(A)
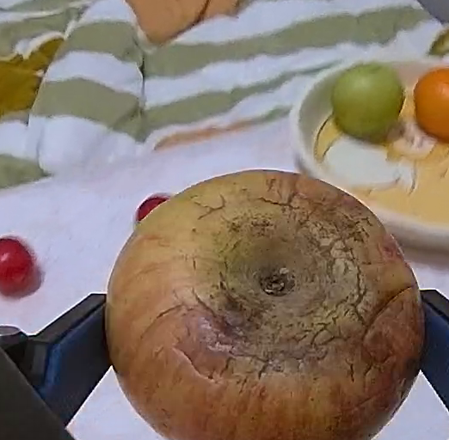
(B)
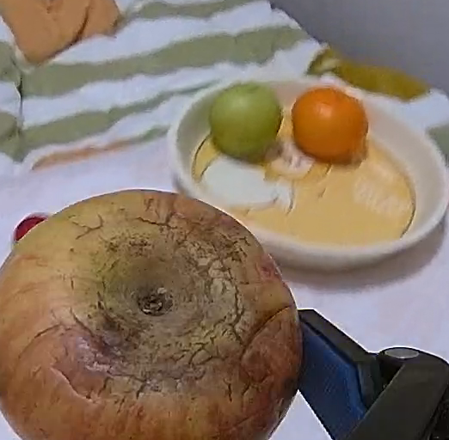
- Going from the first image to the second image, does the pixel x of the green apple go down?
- Yes.
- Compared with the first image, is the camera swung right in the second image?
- Yes.
